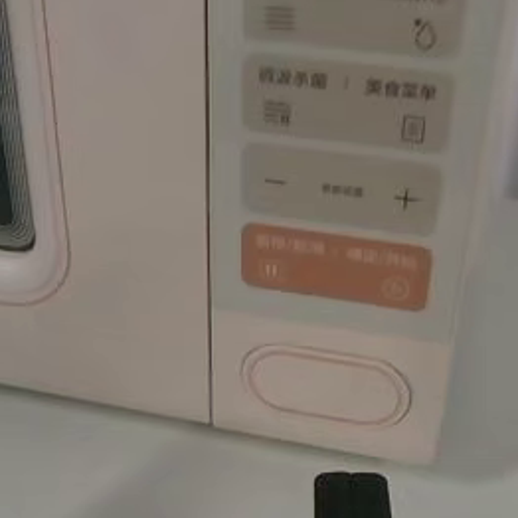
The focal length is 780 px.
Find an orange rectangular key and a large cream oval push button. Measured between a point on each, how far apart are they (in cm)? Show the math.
Orange rectangular key: pixel (337, 269), depth ≈ 24.1 cm
Large cream oval push button: pixel (329, 384), depth ≈ 26.3 cm
Difference across the image ≈ 4.0 cm
Depth difference = 26.3 - 24.1 = 2.2 cm
Straight-line distance = √(difference across the image² + depth difference²) = √(4.0² + 2.2²) = 4.6 cm
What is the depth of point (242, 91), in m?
0.222
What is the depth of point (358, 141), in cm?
22.1
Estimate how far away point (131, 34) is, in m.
0.222
